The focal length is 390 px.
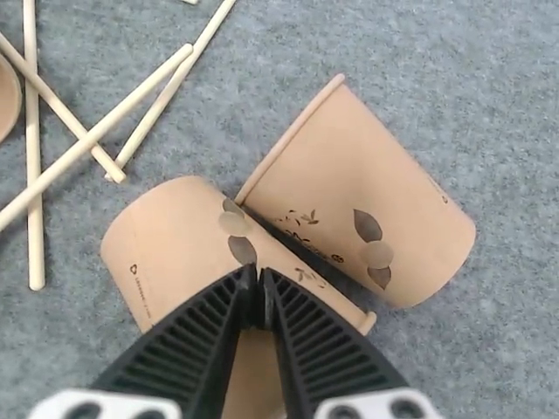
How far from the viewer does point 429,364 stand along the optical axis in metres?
0.193

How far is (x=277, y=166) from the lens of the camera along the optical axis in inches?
5.77

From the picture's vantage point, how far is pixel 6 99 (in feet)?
0.586

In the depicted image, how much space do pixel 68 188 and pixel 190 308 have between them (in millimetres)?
121

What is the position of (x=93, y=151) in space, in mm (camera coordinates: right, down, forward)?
(-92, -28, 187)

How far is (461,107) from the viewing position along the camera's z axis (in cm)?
26.4

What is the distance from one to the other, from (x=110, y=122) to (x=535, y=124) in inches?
10.60

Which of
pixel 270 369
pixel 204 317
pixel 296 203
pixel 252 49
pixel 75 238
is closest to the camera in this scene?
pixel 204 317

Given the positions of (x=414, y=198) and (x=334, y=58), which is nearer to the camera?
(x=414, y=198)

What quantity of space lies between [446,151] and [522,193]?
5.4 centimetres

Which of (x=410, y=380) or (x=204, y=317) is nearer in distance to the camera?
(x=204, y=317)

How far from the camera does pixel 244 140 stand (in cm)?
21.9

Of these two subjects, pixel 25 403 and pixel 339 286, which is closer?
pixel 25 403

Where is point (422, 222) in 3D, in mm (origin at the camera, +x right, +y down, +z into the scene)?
(52, 5, 152)

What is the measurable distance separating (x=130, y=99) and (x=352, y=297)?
0.480 feet

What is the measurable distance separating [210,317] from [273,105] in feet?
0.512

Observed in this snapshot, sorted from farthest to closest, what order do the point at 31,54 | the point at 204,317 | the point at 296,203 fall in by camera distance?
the point at 31,54 → the point at 296,203 → the point at 204,317

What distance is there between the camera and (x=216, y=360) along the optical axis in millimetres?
93

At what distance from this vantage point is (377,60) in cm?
26.5

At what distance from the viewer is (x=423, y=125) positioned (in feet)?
0.826

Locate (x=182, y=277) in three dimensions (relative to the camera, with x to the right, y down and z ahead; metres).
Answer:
(-0.037, 0.023, 0.137)

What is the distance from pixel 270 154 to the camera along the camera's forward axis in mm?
146
